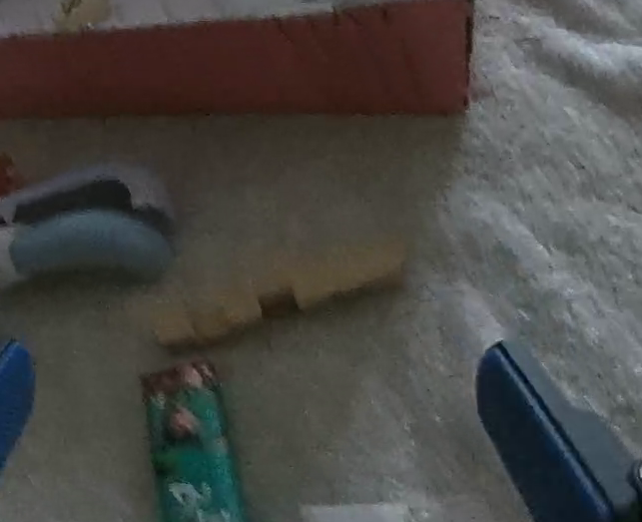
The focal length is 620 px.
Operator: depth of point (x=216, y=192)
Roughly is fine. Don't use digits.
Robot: twenty-two centimetres
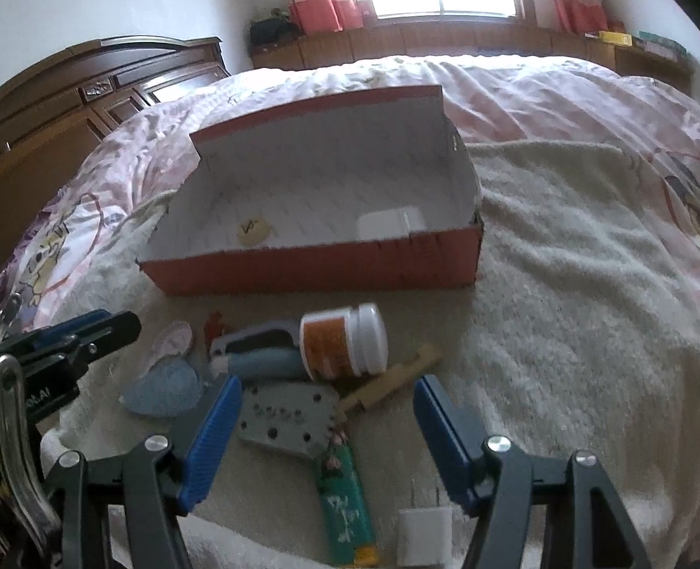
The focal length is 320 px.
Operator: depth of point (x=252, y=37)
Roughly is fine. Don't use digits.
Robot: one hundred eighty-five centimetres
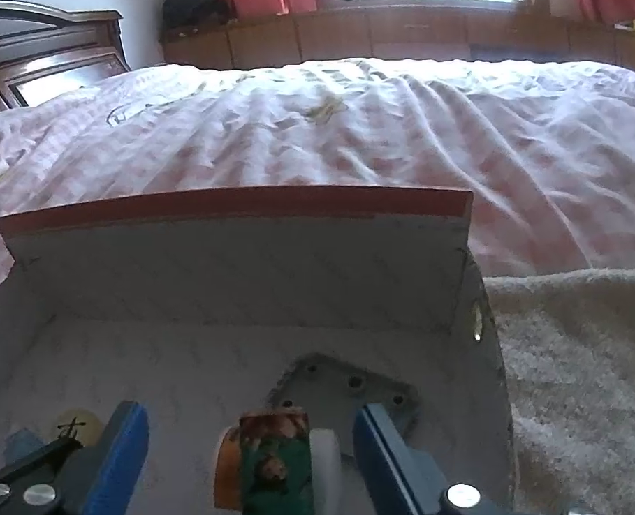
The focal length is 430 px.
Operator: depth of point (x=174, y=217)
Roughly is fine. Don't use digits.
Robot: twenty centimetres
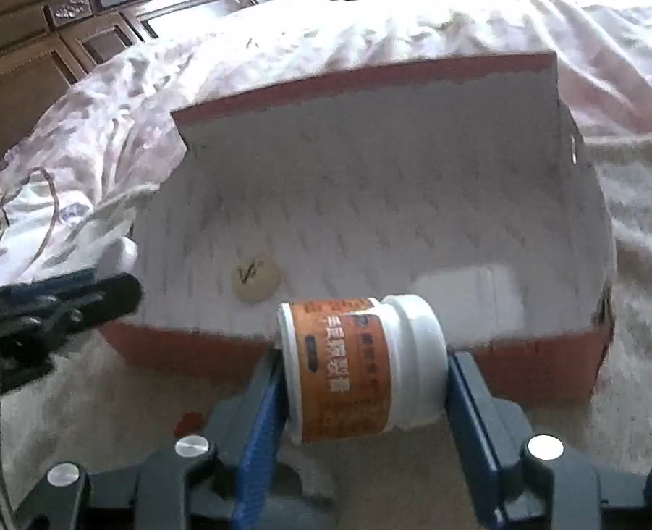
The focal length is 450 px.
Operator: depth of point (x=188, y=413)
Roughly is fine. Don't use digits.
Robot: twenty-one centimetres
